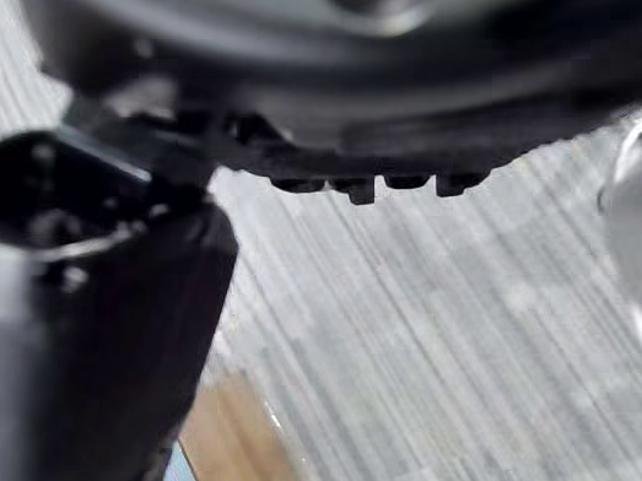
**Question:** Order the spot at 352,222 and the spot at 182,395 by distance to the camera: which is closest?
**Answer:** The spot at 182,395

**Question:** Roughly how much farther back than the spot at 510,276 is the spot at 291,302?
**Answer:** 0.202 m

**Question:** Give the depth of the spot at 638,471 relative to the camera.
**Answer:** 0.527 m

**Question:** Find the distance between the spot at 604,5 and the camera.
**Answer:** 0.042 m

